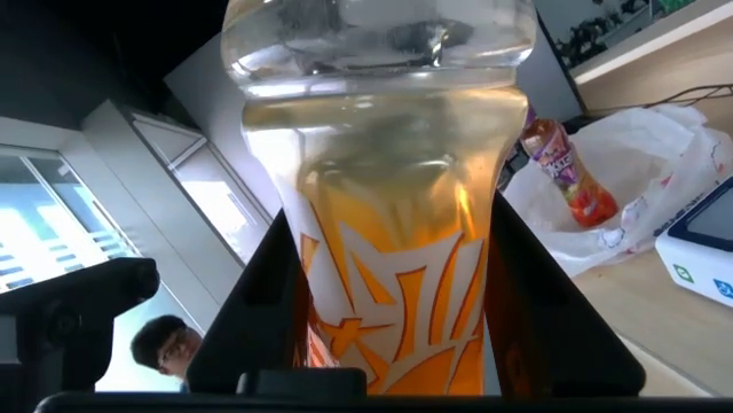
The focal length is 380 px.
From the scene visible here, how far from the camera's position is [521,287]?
0.085m

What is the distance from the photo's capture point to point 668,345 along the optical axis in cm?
33.2

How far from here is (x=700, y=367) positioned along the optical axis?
0.298 metres

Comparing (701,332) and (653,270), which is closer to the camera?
(701,332)

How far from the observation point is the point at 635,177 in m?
0.590

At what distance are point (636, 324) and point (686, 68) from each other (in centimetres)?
65.3

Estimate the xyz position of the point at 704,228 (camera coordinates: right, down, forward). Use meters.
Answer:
(0.298, 0.016, 0.323)

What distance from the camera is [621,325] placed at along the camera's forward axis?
0.389 m

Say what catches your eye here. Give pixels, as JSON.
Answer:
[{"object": "orange drink bottle", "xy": [389, 264]}]

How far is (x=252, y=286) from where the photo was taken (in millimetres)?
87

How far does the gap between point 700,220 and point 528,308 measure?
1.212 ft

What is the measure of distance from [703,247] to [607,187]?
12.91 inches

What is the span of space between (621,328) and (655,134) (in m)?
0.347

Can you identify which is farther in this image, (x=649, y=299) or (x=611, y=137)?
(x=611, y=137)

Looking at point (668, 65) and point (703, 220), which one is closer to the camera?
point (703, 220)

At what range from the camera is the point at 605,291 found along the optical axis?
1.438ft

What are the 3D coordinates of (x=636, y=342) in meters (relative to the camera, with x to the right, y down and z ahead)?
(0.265, 0.127, 0.360)

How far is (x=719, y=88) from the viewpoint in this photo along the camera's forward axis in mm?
649
